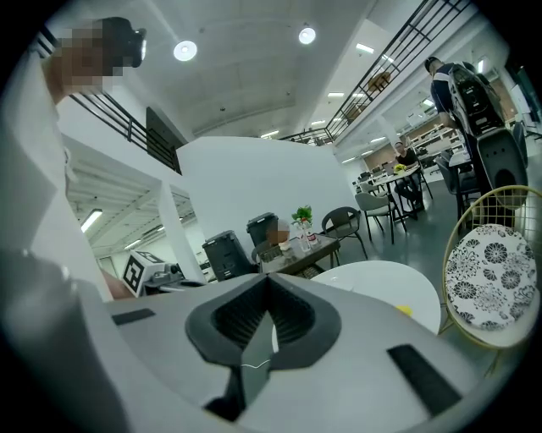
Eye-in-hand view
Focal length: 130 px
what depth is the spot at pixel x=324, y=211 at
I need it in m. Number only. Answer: 2.99
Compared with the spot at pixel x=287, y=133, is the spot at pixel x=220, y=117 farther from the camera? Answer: no
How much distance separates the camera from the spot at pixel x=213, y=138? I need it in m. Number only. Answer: 2.93
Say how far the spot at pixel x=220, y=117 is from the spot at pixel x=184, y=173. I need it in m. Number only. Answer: 3.95
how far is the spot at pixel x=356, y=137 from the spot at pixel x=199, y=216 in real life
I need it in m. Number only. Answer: 6.12
